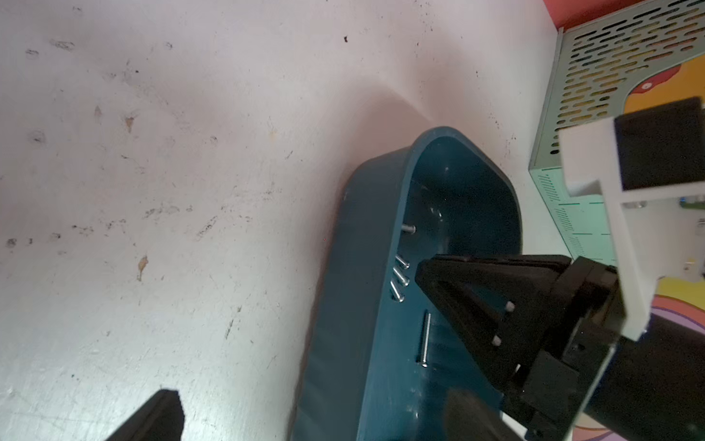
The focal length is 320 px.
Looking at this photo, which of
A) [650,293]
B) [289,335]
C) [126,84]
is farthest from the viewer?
[289,335]

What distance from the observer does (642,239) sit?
16.5cm

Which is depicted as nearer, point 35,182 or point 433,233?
point 35,182

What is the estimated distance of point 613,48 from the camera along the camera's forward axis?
19.45 inches

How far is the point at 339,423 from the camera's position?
6.67 inches

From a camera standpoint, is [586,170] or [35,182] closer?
[35,182]

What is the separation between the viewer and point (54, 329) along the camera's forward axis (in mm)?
117

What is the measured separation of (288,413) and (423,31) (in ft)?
1.022

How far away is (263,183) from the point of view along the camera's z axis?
187 mm

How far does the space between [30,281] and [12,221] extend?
2.3 cm

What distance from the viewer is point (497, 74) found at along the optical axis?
1.351ft

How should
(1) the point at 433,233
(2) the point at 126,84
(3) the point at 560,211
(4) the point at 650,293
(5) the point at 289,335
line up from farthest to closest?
(3) the point at 560,211 > (1) the point at 433,233 > (5) the point at 289,335 > (4) the point at 650,293 > (2) the point at 126,84

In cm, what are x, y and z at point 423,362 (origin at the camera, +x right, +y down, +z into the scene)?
(6.1, 12.0, 29.9)

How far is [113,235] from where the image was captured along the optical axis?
132 mm

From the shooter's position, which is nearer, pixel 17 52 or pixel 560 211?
pixel 17 52

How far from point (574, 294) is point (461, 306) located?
0.061 m

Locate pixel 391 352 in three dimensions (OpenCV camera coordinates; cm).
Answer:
(3.1, 10.2, 27.1)

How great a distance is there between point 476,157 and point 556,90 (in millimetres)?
374

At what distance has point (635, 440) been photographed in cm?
16.7

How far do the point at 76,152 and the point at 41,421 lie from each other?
105 millimetres

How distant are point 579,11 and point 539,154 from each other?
241 mm

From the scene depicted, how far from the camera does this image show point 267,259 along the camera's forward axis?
0.621 feet

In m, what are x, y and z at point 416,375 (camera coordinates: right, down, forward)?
(0.055, 0.130, 0.295)
